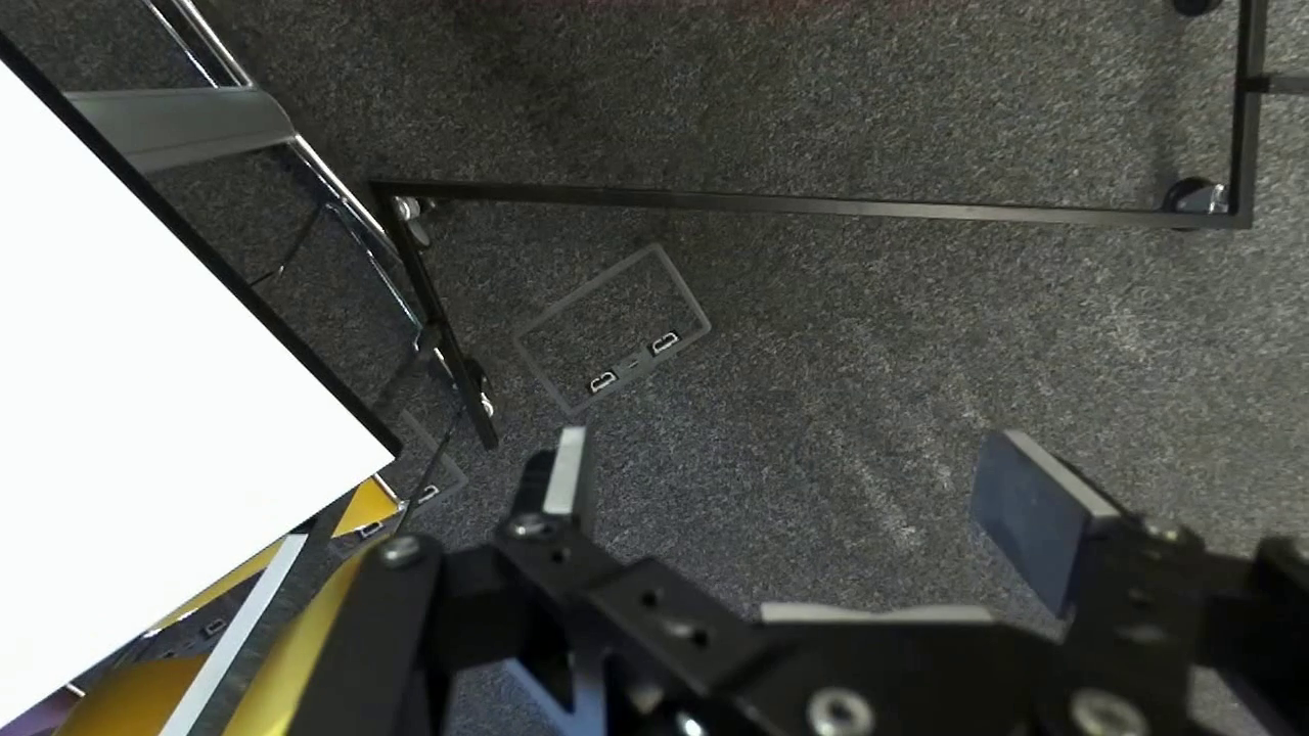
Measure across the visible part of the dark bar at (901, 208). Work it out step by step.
Real span ≈ 152.9 cm
Edges: (374, 186), (1248, 224)
Span in the image = √((1248 - 374)² + (224 - 186)²) = 875 px
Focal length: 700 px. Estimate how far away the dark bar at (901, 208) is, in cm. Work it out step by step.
Distance = focal length · real span / span in the image = 700 · 152.9 / 875 = 122.3 cm
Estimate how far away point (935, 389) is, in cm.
149.5
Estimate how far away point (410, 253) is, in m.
1.15
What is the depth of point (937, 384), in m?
1.49
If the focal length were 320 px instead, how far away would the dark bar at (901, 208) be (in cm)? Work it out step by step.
Distance = focal length · real span / span in the image = 320 · 152.9 / 875 = 55.9 cm
